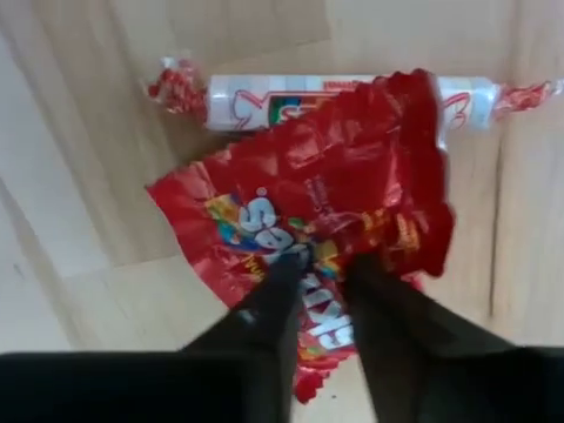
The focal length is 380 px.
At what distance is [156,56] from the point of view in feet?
0.238

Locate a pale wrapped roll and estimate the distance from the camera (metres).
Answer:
(275,103), 0.074 metres

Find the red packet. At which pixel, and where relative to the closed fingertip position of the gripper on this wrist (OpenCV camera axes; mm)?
(321,236), offset (-6, -12, -24)

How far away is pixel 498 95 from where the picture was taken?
0.075m

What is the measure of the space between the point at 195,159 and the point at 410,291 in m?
0.054

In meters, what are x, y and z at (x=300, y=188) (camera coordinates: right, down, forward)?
(0.004, -0.005, 0.081)

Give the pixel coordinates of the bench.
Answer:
(64,176)

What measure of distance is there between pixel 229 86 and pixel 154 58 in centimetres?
1.5

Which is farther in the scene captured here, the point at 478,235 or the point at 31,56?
the point at 478,235

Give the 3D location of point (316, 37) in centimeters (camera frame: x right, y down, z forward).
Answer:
(0.7, -3.3, 7.1)

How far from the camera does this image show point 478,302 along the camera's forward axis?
0.338 ft

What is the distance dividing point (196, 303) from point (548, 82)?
3.80 inches

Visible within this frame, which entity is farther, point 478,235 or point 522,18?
point 478,235

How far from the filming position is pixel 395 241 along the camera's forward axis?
3.28 inches

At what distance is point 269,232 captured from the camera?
0.085 meters

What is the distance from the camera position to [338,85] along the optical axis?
0.074m

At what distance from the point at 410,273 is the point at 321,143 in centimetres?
3.5

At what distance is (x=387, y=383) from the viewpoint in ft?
0.253

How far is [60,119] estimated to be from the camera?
0.077m
